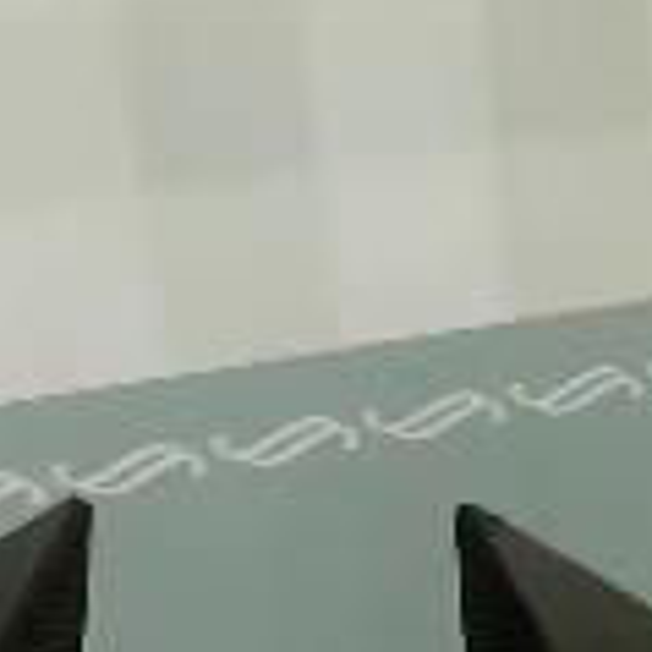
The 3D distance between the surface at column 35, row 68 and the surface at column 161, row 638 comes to 125 mm.
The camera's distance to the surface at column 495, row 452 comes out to 302 mm.
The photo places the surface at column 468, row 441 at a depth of 300 mm.
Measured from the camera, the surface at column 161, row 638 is 289 mm away.
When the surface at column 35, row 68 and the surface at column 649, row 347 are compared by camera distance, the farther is the surface at column 649, row 347.
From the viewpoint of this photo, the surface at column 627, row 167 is 298 mm away.
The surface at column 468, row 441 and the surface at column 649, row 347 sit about 48 mm from each other.
